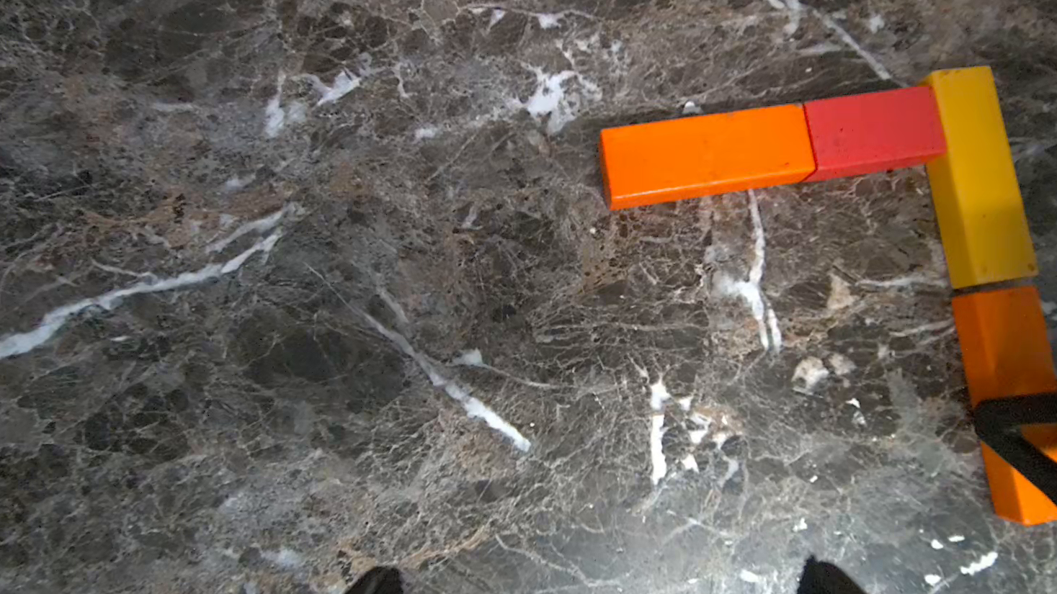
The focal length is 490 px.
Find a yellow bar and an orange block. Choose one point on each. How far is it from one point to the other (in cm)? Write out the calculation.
Yellow bar: at (978, 201), depth ≈ 20.9 cm
Orange block: at (675, 159), depth ≈ 20.2 cm
Offset in the image plane ≈ 13.3 cm
Depth offset = 20.9 - 20.2 = 0.7 cm
Distance = √(offset in the image plane² + depth offset²) = √(13.3² + 0.7²) = 13.3 cm
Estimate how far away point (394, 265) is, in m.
0.20
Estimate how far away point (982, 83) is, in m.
0.22
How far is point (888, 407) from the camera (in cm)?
21.1
